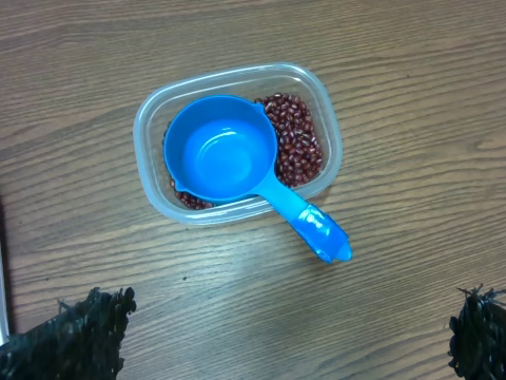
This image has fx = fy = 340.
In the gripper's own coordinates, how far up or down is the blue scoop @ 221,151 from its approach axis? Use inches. It's 1.0 in down.
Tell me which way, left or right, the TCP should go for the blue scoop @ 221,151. Hmm, left.
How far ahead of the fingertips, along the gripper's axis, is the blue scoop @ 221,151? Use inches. 8.6 in ahead.
